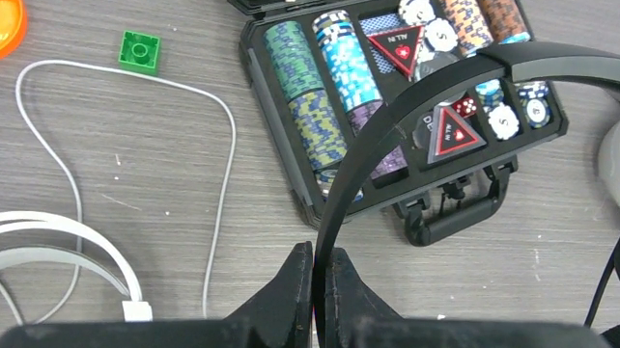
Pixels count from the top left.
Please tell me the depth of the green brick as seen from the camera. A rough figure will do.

Approx. 392 mm.

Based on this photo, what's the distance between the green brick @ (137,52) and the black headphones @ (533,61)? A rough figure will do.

Approx. 388 mm.

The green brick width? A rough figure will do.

Approx. 37 mm.

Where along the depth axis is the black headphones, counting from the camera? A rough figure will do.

Approx. 97 mm.

